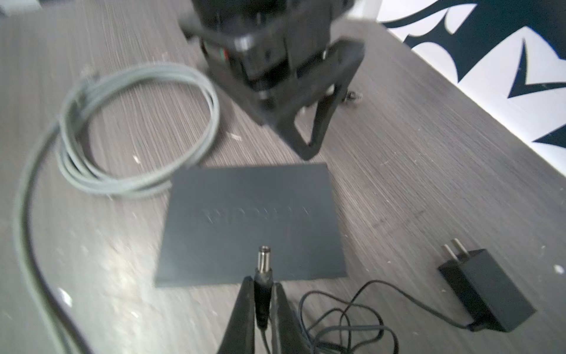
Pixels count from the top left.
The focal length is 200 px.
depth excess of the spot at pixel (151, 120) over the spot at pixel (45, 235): 6.1 cm.
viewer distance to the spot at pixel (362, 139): 25.3 cm.
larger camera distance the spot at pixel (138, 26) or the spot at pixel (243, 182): The spot at pixel (138, 26).
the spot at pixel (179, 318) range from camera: 17.0 cm.
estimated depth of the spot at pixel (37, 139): 24.3 cm.
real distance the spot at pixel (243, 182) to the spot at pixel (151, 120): 15.9 cm.
